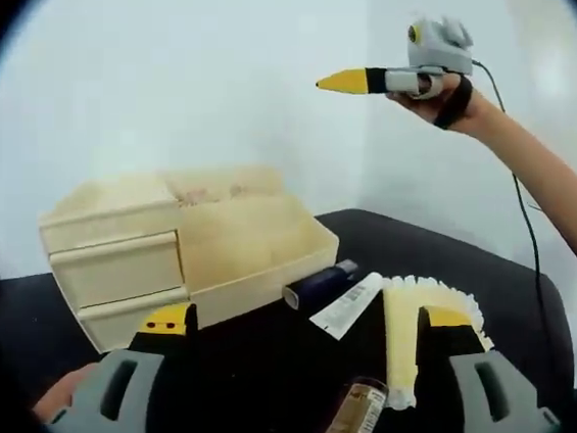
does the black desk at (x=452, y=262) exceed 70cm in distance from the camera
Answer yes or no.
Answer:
No.
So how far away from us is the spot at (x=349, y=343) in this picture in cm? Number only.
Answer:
19.5
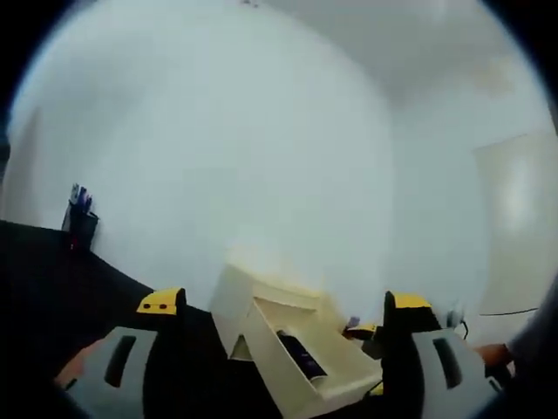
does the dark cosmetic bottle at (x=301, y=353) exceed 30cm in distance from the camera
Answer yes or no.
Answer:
No.
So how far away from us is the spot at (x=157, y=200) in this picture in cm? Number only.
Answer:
37.4
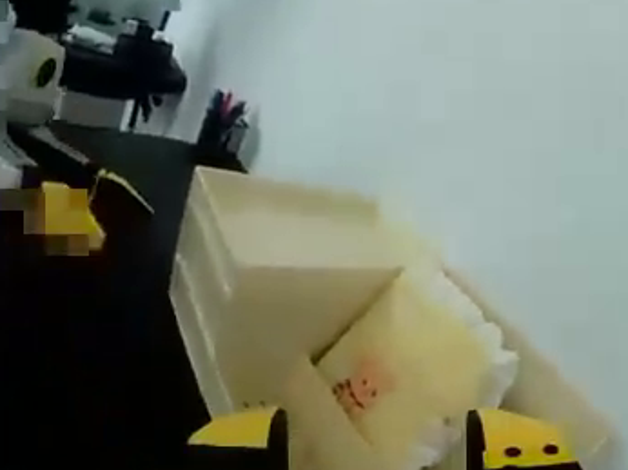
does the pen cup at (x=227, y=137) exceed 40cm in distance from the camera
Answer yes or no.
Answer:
Yes.
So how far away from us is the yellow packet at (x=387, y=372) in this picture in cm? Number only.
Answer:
27.1
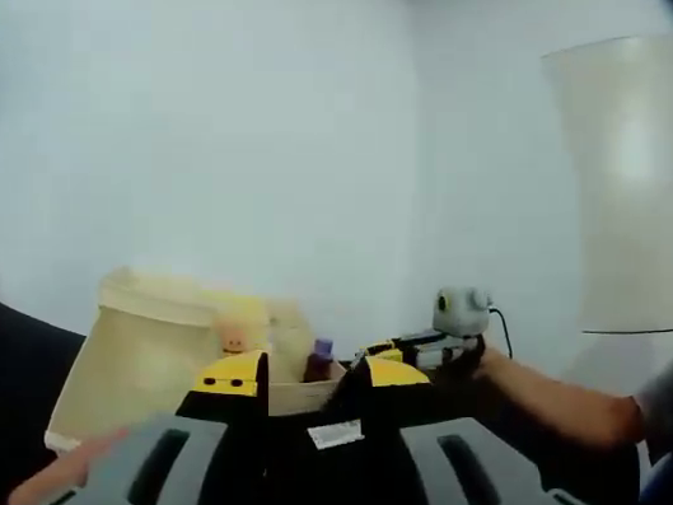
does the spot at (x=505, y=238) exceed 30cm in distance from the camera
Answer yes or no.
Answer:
Yes.
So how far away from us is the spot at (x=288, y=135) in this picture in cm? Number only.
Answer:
56.3
